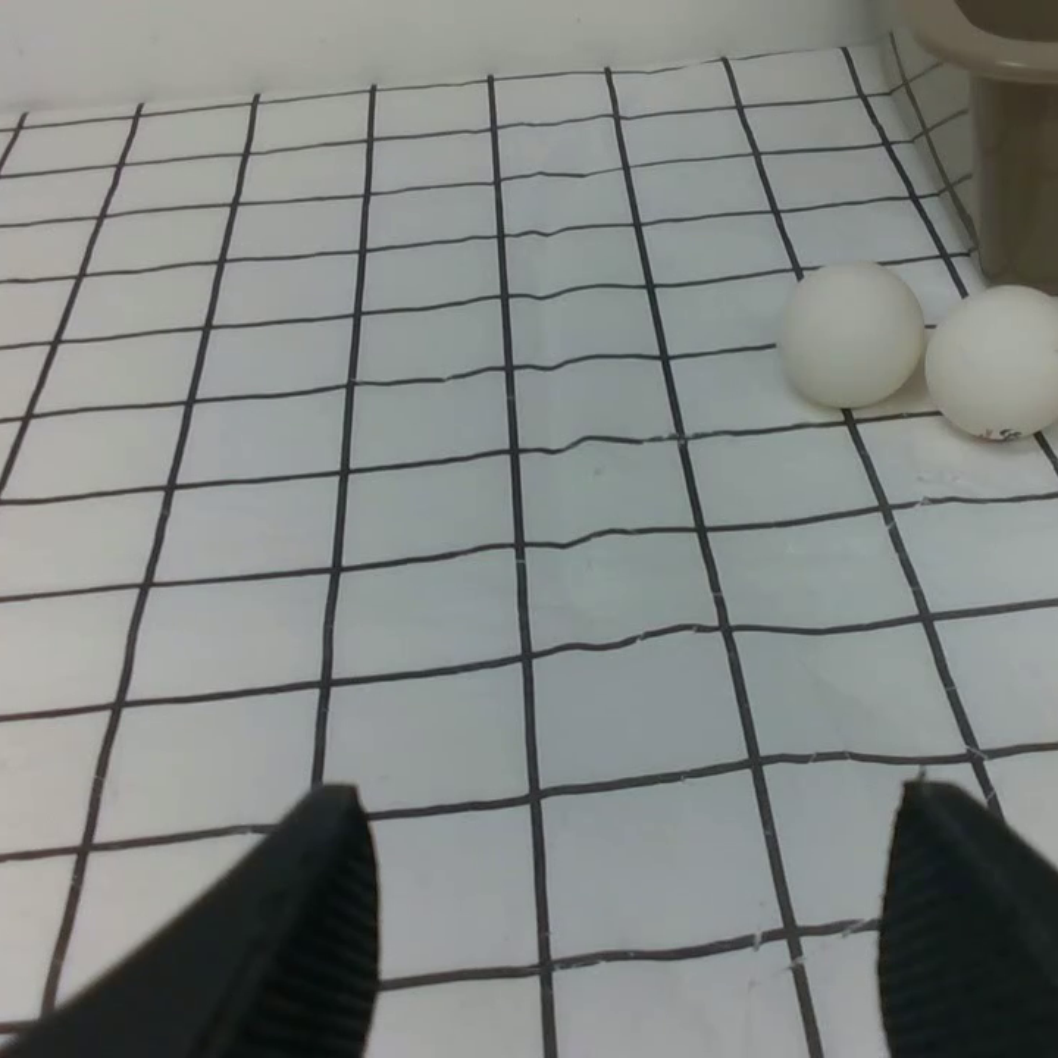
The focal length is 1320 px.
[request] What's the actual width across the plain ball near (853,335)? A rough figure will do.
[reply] Maybe 4 cm.
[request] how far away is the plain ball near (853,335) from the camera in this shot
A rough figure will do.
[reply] 36 cm from the camera.
